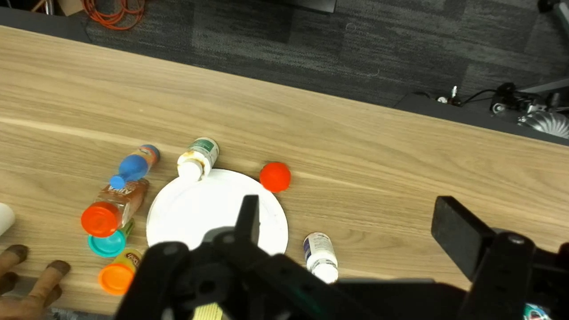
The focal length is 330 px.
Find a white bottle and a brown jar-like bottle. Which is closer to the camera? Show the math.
White bottle: at (321, 259), depth ≈ 47.4 cm
Brown jar-like bottle: at (107, 214), depth ≈ 40.3 cm
Compare the depths: 40.3 < 47.4
Answer: brown jar-like bottle
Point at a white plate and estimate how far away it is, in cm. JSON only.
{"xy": [194, 208], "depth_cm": 51.7}
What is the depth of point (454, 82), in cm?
137.3
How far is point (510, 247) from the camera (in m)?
0.11
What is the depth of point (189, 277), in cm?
10.6
